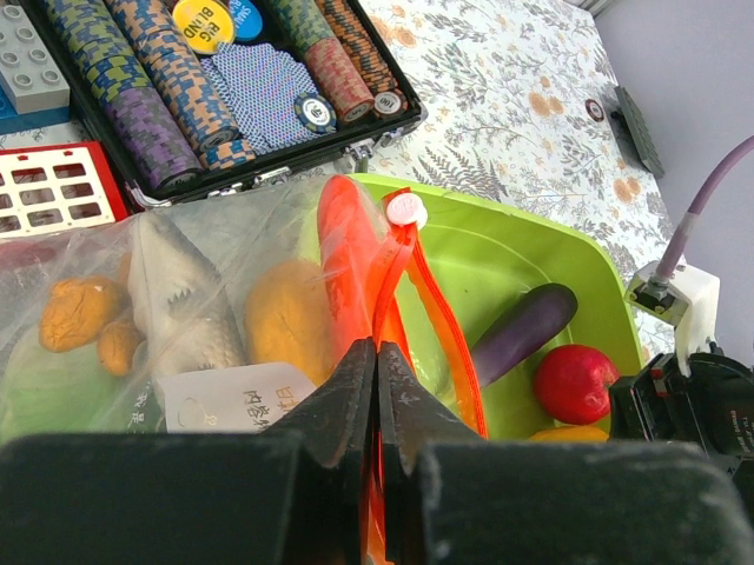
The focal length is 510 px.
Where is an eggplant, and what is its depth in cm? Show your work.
Location: (537, 317)
Opposite edges: (505, 311), (536, 350)
Size in pixels = √((536 - 505)² + (350 - 311)²) = 50 px
True size ≈ 4.6 cm
Distance = focal length × true size / size in pixels = 510 × 4.6 / 50 = 46.9 cm
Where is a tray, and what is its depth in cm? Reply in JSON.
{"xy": [500, 252], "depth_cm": 51.4}
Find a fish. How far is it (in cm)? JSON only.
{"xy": [184, 314], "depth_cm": 19.7}
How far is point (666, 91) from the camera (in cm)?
83.2
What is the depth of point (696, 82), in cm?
79.1
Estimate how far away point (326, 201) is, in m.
0.20
